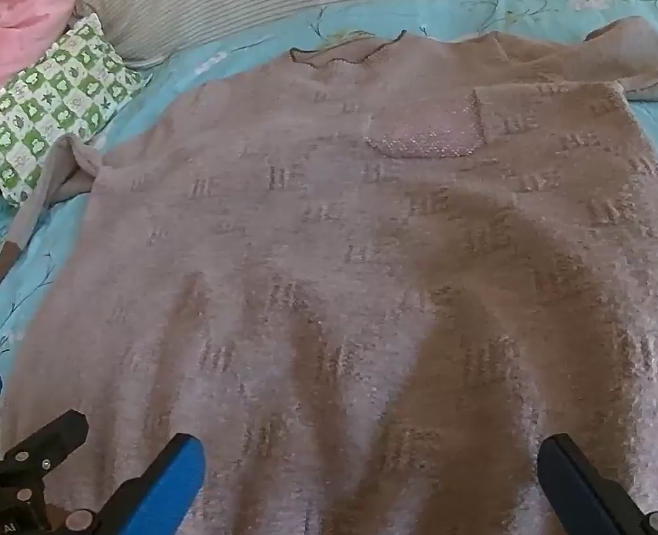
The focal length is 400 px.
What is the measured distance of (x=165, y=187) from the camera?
0.315m

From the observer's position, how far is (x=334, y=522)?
12.1 cm

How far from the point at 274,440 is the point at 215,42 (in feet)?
2.125

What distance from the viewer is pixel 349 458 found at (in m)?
0.134

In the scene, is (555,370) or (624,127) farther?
(624,127)

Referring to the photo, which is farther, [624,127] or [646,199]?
[624,127]

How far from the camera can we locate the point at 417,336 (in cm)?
15.4

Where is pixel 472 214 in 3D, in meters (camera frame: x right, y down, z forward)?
(0.070, -0.028, 0.187)

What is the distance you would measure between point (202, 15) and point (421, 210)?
2.040 feet

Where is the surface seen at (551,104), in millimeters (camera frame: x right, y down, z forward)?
(139, -112, 216)

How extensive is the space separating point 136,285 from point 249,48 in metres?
0.408

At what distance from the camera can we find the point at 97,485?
0.161 meters

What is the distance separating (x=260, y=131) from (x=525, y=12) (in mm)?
334

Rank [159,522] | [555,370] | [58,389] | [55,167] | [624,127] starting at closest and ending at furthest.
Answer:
[159,522] → [555,370] → [624,127] → [58,389] → [55,167]

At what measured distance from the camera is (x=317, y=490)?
13.0 cm

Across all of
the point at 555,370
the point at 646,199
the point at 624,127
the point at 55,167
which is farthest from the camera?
the point at 55,167

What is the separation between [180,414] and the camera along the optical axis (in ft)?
0.558

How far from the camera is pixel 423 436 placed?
0.129m

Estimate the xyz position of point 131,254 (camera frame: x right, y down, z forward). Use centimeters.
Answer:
(-14.6, -1.4, 27.2)

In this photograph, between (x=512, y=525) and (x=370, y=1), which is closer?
(x=512, y=525)

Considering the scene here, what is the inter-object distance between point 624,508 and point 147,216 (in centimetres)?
33.1

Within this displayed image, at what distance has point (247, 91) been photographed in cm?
40.2

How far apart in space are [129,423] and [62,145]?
0.392 metres
